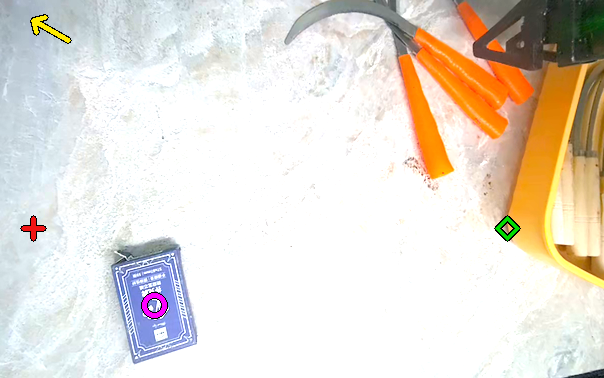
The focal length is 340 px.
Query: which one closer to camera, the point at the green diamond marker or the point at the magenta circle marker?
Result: point at the magenta circle marker
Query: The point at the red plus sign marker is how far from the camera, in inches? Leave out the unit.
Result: 12.2
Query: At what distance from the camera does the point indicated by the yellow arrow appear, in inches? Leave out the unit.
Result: 12.5
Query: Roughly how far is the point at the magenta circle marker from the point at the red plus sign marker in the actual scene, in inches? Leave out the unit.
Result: 5.1
